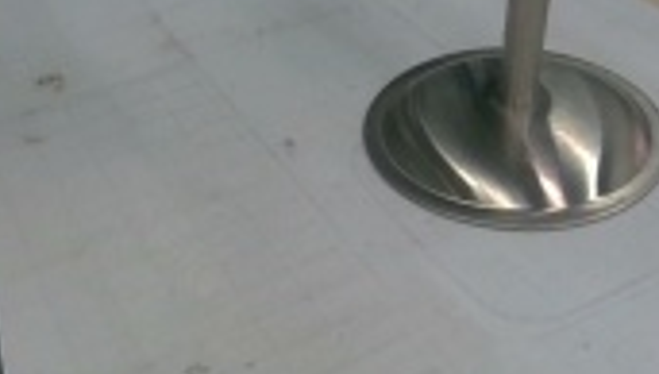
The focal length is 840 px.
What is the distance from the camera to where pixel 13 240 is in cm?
38.0

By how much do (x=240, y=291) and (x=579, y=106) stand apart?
0.191 meters

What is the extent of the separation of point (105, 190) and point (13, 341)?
9.5 centimetres

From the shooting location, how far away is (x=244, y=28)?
20.27 inches

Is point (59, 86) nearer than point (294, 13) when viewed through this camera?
Yes

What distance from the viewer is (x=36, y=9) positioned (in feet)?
1.806

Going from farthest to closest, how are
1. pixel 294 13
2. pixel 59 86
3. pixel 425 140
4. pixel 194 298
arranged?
pixel 294 13 → pixel 59 86 → pixel 425 140 → pixel 194 298

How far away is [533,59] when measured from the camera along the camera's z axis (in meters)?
0.390

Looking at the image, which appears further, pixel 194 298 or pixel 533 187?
pixel 533 187

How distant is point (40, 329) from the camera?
337 millimetres

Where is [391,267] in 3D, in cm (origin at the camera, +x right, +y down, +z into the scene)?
(2.6, 3.5, 35.4)

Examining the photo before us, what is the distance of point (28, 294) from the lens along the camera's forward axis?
0.352 m

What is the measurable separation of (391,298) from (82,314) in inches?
5.02

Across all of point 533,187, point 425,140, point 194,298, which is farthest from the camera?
point 425,140

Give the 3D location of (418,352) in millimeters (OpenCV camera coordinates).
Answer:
(34, 64, 318)

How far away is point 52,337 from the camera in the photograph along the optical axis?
333 mm

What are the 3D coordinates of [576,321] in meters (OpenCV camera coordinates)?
(0.096, 0.053, 0.325)

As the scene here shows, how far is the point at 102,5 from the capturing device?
548 mm

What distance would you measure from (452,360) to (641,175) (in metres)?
0.137

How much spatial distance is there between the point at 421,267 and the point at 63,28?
29.9 centimetres

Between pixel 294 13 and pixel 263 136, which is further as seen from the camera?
pixel 294 13

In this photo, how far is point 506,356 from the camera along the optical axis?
31.3cm

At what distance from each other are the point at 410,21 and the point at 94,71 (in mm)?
187
